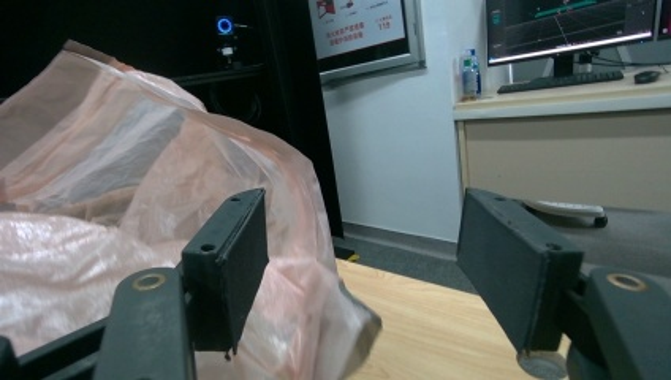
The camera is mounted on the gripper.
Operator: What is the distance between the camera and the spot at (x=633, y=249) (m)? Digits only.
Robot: 1.47
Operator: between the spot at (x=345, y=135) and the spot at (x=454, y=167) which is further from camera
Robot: spot at (x=345, y=135)
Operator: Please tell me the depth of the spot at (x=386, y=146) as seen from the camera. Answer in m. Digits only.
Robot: 1.74
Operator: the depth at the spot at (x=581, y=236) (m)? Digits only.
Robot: 1.63
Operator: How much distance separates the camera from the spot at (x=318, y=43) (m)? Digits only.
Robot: 1.74
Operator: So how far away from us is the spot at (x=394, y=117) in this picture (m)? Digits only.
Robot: 1.65
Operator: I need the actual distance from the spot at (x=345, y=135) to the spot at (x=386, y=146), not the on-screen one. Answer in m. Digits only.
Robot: 0.26
